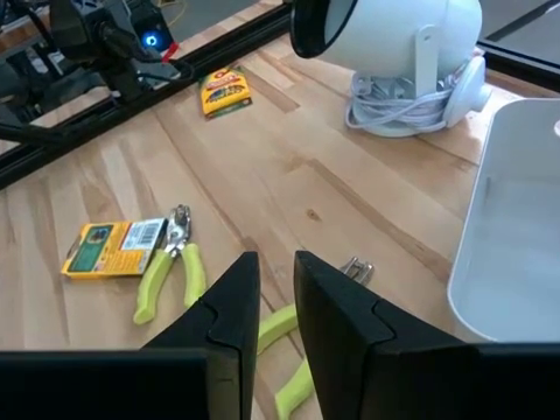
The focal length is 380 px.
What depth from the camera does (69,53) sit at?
0.511 m

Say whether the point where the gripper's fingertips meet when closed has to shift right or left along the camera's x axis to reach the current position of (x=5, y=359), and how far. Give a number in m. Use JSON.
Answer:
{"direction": "left", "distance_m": 0.025}

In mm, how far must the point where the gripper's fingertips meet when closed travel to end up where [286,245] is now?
253

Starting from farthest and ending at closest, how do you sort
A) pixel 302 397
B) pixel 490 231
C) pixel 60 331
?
pixel 60 331 → pixel 490 231 → pixel 302 397

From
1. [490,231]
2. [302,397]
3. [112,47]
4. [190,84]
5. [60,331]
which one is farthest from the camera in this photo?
[190,84]

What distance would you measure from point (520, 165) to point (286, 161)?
0.223 meters

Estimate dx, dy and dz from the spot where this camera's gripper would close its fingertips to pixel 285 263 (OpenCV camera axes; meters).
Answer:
(0.003, 0.031, 0.239)

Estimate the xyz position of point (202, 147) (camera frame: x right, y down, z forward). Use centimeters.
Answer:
(-10.4, -8.3, 50.0)

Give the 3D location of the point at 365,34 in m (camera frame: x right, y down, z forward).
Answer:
(0.070, -0.145, 0.317)

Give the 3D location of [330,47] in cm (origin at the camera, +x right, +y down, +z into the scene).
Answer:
(4.2, -13.7, 32.2)

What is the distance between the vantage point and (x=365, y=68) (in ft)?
1.182

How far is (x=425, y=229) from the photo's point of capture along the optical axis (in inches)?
13.31

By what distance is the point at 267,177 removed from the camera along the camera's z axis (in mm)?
429

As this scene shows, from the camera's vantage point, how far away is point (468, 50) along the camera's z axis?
1.214 feet

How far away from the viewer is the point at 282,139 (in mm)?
468

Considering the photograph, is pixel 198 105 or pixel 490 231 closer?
pixel 490 231

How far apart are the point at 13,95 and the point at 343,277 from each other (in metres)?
0.387

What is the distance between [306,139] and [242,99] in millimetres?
146

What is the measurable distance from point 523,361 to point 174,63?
0.676 meters

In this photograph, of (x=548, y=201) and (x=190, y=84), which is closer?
(x=548, y=201)

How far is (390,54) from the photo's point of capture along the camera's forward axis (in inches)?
13.42

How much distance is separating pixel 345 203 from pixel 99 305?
26.4 cm

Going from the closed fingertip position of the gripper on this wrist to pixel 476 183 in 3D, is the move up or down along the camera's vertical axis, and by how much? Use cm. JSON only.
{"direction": "up", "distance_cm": 3.4}

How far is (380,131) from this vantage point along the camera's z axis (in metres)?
0.419

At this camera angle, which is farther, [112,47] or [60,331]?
[112,47]

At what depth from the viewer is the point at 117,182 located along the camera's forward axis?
494mm

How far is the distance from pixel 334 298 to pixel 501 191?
1.044ft
